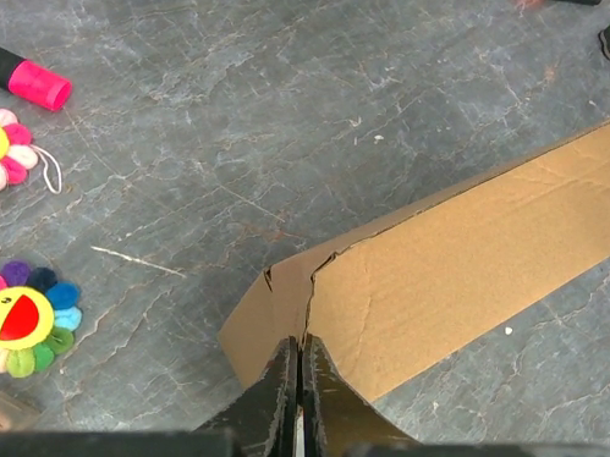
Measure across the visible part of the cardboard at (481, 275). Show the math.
True span ≈ 6.0 cm
Edges: (445, 192), (502, 322)
Span in the image = √((502 - 445)² + (322 - 192)²) = 142 px
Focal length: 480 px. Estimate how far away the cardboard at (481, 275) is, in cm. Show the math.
Distance = focal length × true span / span in the image = 480 × 6.0 / 142 = 20.3 cm
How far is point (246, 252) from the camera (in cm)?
36.6
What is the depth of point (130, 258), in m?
0.341
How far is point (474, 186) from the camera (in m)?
0.210
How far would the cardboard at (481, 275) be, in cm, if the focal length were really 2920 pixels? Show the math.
Distance = focal length × true span / span in the image = 2920 × 6.0 / 142 = 123.4 cm
